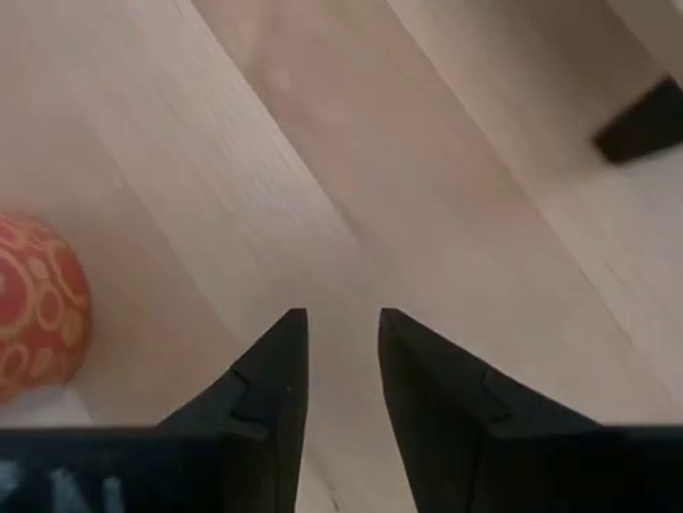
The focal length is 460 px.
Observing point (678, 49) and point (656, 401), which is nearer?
point (678, 49)

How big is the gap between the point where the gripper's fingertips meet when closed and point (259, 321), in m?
0.030

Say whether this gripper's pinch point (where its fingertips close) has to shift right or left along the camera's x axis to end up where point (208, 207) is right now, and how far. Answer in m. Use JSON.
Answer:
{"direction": "left", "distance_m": 0.039}

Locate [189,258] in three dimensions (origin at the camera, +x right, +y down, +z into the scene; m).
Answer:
(-0.043, 0.001, 0.127)

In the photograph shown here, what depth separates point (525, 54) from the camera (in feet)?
0.447

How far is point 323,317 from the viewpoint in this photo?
0.128m

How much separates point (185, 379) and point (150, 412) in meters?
0.013

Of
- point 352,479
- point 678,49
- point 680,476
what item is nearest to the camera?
point 680,476

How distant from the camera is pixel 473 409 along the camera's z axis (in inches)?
2.57

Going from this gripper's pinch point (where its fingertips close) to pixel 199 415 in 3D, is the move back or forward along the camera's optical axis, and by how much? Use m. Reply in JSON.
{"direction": "back", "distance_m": 0.051}

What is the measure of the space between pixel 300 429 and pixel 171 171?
0.080m

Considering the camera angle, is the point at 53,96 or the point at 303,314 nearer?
the point at 303,314

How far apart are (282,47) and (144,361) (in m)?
0.098

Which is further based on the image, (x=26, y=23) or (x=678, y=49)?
(x=26, y=23)

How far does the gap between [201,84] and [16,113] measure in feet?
0.182

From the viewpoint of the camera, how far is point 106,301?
0.125 metres

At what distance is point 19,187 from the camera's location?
0.412ft

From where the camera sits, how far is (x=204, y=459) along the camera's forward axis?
3.2 centimetres

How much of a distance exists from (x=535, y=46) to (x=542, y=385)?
96 millimetres

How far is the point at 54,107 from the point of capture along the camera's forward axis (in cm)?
12.8

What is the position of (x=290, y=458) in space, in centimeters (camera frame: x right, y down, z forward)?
(-0.8, 3.3, 7.6)

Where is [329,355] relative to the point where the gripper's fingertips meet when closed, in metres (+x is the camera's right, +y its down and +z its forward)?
(-0.005, 0.009, 0.018)

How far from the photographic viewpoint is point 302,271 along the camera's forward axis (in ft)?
0.423

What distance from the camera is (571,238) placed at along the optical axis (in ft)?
0.439

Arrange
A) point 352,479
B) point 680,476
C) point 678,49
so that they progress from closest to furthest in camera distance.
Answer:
point 680,476 < point 678,49 < point 352,479

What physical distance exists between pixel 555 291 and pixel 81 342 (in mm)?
131

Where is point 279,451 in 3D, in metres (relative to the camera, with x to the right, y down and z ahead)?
(-0.008, 0.026, 0.060)
